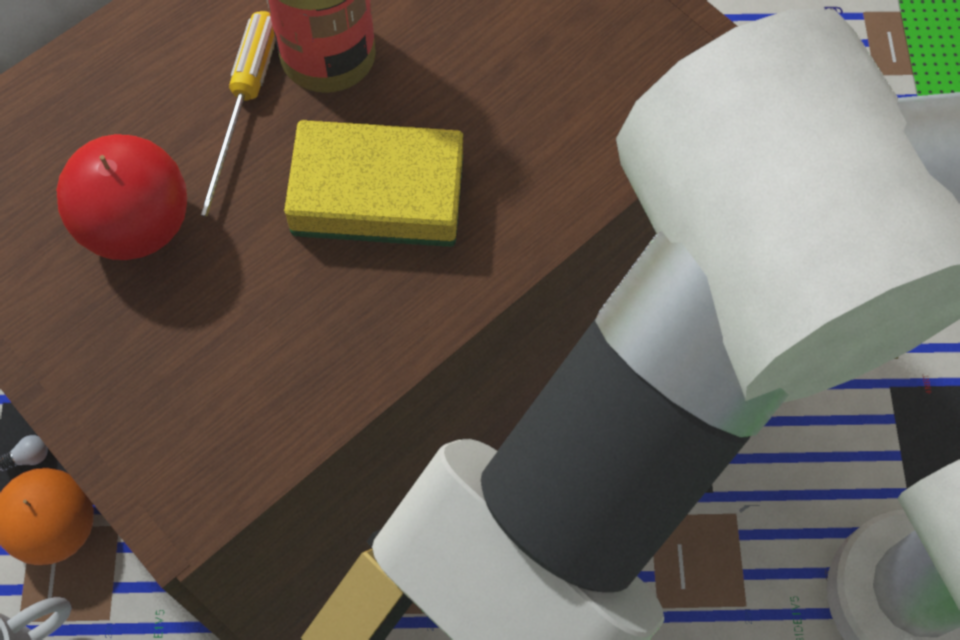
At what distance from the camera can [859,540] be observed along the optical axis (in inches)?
35.22

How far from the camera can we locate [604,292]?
783mm

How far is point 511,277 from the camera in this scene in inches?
26.13

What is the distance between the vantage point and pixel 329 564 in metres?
0.779

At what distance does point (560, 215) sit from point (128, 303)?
24.1cm

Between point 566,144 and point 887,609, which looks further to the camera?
point 887,609

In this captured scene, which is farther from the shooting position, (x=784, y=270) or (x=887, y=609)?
(x=887, y=609)

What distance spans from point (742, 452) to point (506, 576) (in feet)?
1.820

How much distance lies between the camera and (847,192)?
36.2cm

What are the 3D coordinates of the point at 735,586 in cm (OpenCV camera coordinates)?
(19.2, 20.0, 91.5)

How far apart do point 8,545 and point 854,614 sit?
1.995ft

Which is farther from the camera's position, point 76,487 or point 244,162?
point 76,487

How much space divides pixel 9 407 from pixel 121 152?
1.379 feet

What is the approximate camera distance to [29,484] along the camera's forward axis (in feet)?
2.874

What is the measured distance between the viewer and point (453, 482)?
446 millimetres

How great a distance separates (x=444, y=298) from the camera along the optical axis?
0.658m

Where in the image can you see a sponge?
[375,183]

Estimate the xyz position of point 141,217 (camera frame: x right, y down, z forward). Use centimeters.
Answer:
(-17.3, -5.2, 62.0)

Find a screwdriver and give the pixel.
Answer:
[245, 81]
